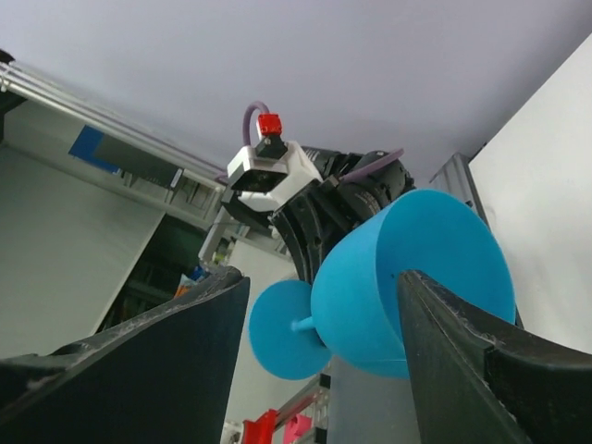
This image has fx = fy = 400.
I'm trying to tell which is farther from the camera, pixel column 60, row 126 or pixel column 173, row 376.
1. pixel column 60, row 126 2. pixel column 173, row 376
1. pixel column 60, row 126

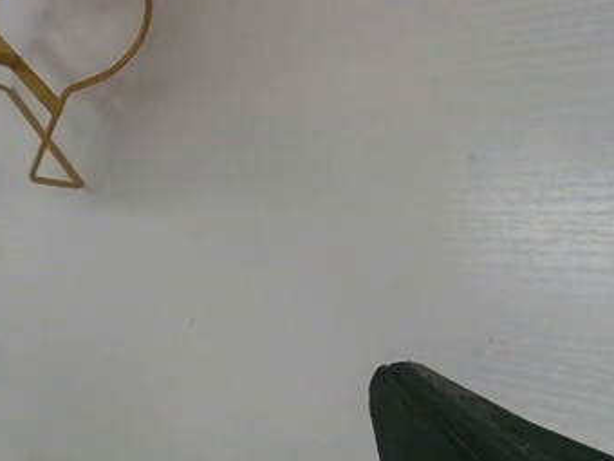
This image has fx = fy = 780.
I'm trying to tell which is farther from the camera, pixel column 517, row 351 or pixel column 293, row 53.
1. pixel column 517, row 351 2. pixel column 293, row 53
2. pixel column 293, row 53

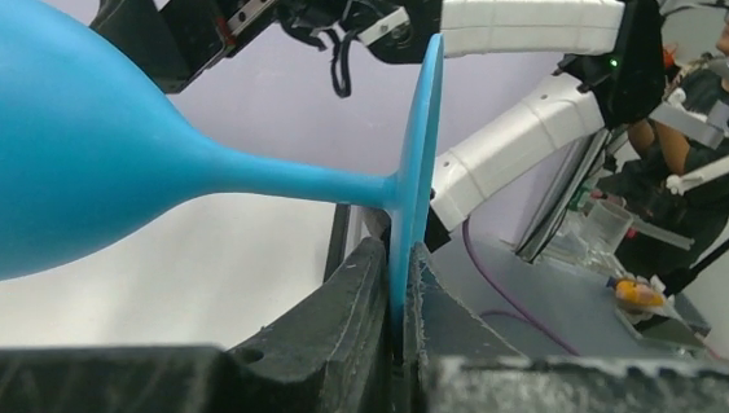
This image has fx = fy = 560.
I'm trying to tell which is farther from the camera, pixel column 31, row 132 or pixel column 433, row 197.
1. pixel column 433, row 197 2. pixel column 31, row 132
1. pixel column 433, row 197

